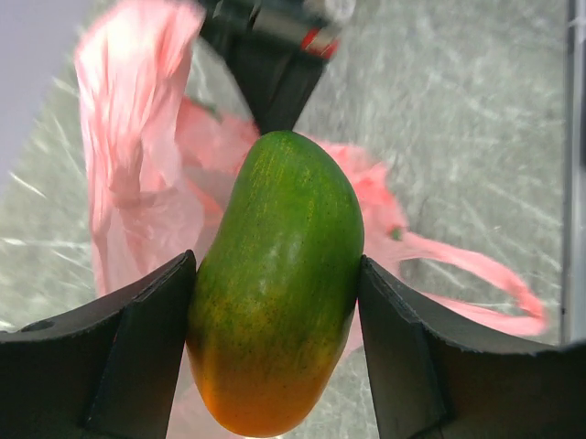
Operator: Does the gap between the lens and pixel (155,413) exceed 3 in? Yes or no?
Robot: yes
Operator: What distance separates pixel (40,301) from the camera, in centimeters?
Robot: 42.9 cm
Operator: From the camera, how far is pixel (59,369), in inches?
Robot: 2.4 in
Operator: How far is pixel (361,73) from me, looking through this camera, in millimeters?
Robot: 491 mm
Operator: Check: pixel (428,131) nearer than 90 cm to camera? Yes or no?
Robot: yes
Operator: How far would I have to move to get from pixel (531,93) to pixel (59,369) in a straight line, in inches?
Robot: 22.7 in
